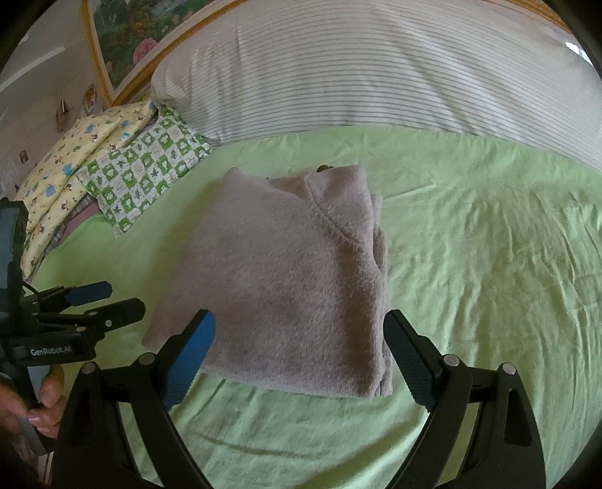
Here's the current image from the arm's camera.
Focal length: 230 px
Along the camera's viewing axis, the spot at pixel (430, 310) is 0.18 m out.
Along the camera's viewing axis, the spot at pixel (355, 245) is 0.17 m out.
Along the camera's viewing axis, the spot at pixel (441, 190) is 0.27 m out.
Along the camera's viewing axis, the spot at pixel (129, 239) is 0.41 m out.
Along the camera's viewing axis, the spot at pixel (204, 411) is 0.15 m out.
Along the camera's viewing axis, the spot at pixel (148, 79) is 0.60 m out.
